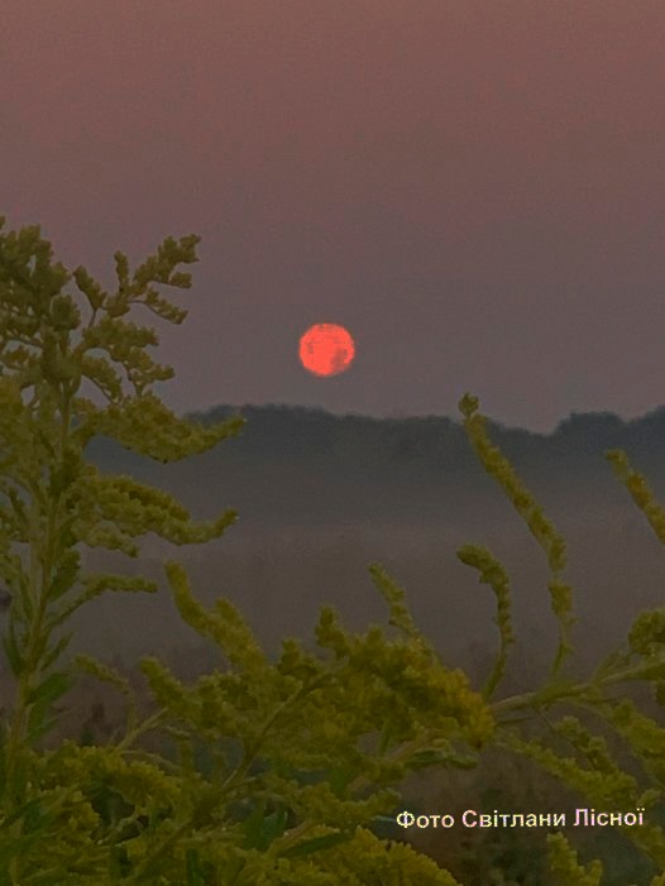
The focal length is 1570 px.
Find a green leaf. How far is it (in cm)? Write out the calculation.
Location: (317, 844)
Endpoints: (281, 855), (353, 833)
Size in pixels = sqrt((353 - 281)**2 + (855 - 833)**2) = 75 px
Real size ~ 4.2 cm
Depth = focal length * real size / size in pixels = 1570 * 4.2 / 75 = 87.9 cm
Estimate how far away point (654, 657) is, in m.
0.855
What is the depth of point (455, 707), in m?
0.737
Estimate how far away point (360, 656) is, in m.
0.763
